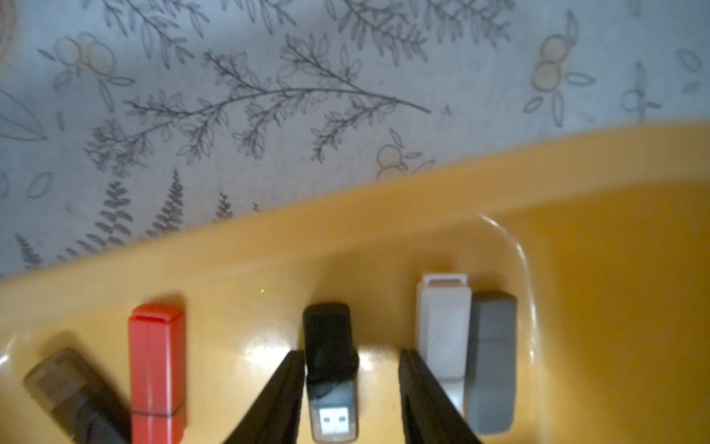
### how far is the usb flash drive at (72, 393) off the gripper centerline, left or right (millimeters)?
109 mm left

